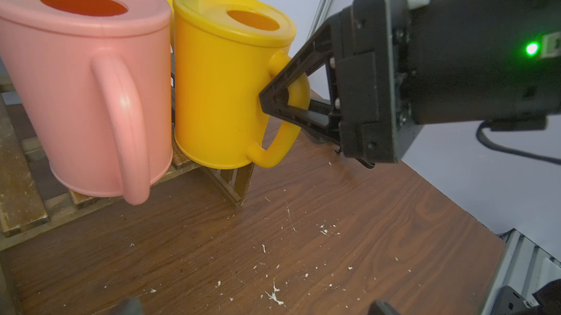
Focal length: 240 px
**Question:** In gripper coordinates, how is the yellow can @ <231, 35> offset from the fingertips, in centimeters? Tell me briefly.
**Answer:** Go 1.4 cm left, 9.1 cm up and 12.3 cm forward.

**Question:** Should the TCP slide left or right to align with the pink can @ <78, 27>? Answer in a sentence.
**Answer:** To line up with the pink can @ <78, 27>, the gripper must shift left.

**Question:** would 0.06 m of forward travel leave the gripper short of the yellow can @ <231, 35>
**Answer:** yes

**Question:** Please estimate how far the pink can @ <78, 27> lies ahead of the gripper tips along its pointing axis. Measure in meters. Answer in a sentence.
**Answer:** The forward distance from the fingertips along the gripper's axis to the pink can @ <78, 27> is 0.063 m.

